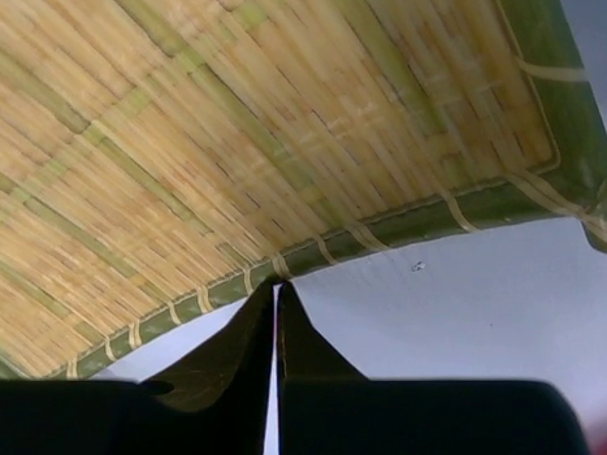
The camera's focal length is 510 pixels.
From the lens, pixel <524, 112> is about 0.104m away.
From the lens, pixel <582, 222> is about 0.121m away.
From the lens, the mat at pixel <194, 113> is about 0.113m away.
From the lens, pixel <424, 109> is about 0.106m away.
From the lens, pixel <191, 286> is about 0.155m away.
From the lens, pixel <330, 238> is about 0.135m away.
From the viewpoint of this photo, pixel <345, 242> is 0.135m away.
